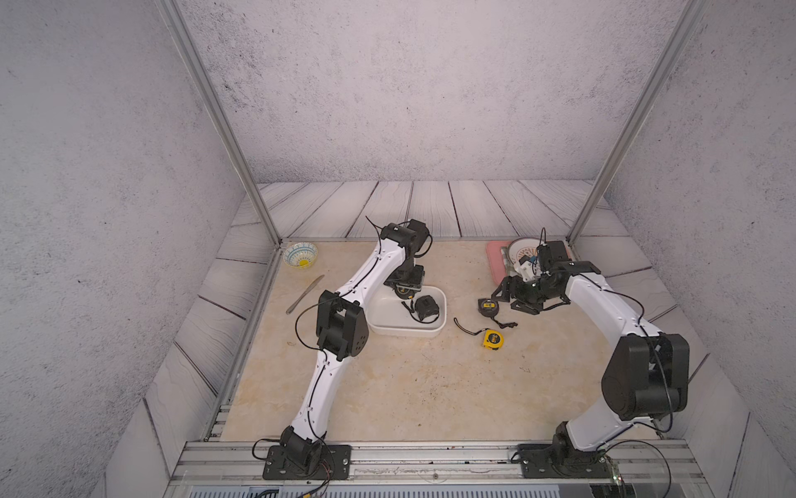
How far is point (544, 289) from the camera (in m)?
0.73
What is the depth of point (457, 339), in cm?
96.5
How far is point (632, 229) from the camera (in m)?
0.96
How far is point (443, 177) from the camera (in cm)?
107.7
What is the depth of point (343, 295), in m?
0.61
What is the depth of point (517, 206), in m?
1.17
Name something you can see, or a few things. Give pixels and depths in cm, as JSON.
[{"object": "round dark grey tape measure", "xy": [489, 308], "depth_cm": 99.3}]
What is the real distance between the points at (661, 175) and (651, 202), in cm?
7.4
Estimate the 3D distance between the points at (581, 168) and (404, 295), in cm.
73.1
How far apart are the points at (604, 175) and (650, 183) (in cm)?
17.5
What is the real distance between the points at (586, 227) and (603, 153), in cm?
29.2
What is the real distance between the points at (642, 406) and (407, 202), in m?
0.88
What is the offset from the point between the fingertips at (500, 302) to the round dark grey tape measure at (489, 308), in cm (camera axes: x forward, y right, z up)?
11.0, -0.4, -3.3
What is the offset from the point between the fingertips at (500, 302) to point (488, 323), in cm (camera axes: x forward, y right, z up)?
11.0, -0.6, -8.0
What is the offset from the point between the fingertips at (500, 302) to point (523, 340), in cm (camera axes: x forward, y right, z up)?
7.2, 9.2, -12.6
